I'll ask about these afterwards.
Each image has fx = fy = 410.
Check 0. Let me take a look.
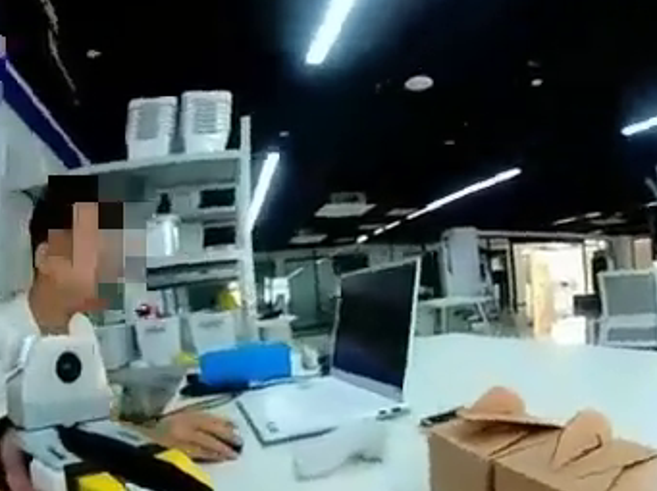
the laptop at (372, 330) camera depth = 788 millimetres
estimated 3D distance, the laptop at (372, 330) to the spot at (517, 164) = 4547 millimetres
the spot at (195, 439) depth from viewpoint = 502 millimetres
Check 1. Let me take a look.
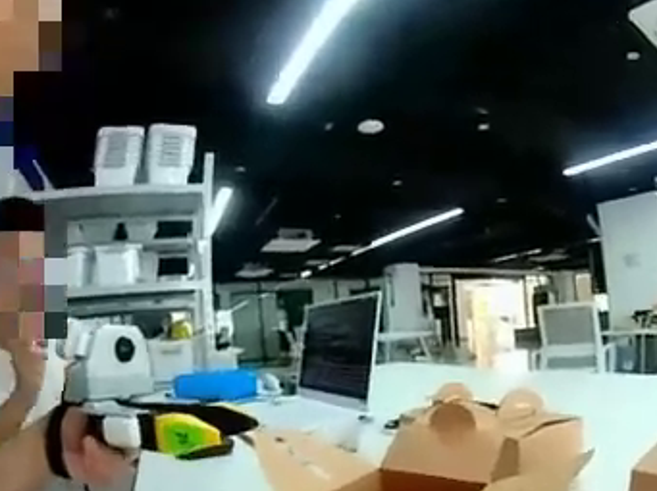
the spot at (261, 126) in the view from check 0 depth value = 3847 millimetres
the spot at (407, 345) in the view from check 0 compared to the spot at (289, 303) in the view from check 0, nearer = the spot at (407, 345) in the view from check 0
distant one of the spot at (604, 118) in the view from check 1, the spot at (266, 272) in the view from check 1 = the spot at (266, 272) in the view from check 1
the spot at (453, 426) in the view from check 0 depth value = 331 millimetres
